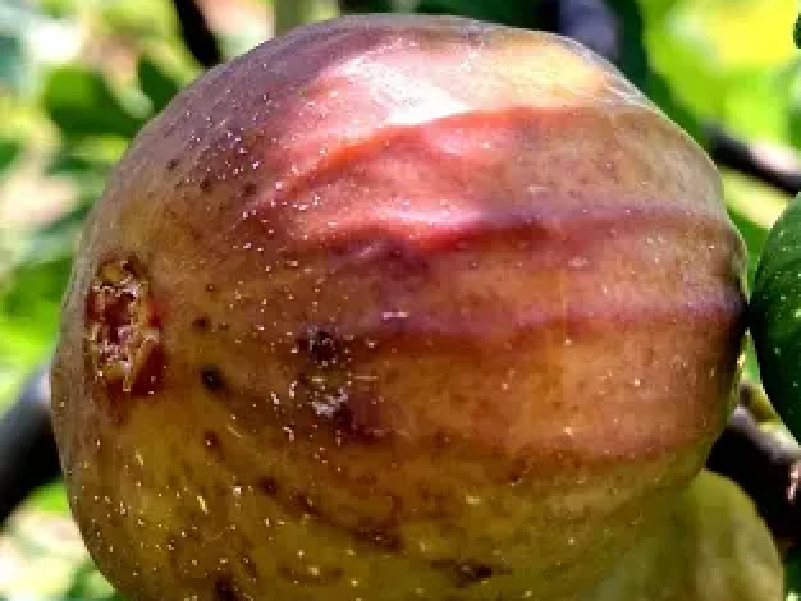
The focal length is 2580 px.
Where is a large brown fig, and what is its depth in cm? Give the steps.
Location: (392, 343)
Endpoints: (90, 548), (689, 139)
Apparent size = sqrt((689 - 90)^2 + (548 - 139)^2) = 725 px
Actual size ≈ 5.2 cm
Distance from the camera = focal length * actual size / apparent size = 2580 * 5.2 / 725 = 18.5 cm
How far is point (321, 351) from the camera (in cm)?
18.2
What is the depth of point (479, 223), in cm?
18.3
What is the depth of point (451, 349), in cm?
18.2
